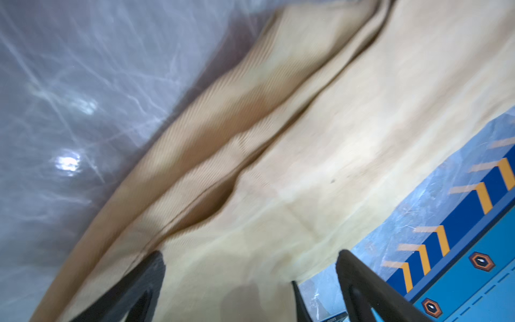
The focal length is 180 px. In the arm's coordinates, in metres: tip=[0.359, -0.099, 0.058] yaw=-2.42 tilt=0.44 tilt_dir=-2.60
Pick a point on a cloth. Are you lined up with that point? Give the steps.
Cloth: at (365, 86)
Going straight down, the gripper lands at: (224, 199)
Gap right in the image ~ 0.077 m
Gap up in the image ~ 0.072 m
Image right, in the arm's axes = (cos(yaw), sin(yaw)) = (cos(-2.42), sin(-2.42)) = (-0.751, -0.661)
Image up, in the arm's axes = (-sin(yaw), cos(yaw)) = (0.661, -0.751)
Move = gap right * image right + gap up * image up = 0.077 * (-0.751, -0.661) + 0.072 * (0.661, -0.751) = (-0.010, -0.105) m
New position = tip + move = (0.359, -0.099) + (-0.010, -0.105) = (0.349, -0.204) m
Distance to move = sqrt((-0.010)**2 + (-0.105)**2) = 0.105 m
Lined up (within 0.02 m)? 0.105 >= 0.02, so no
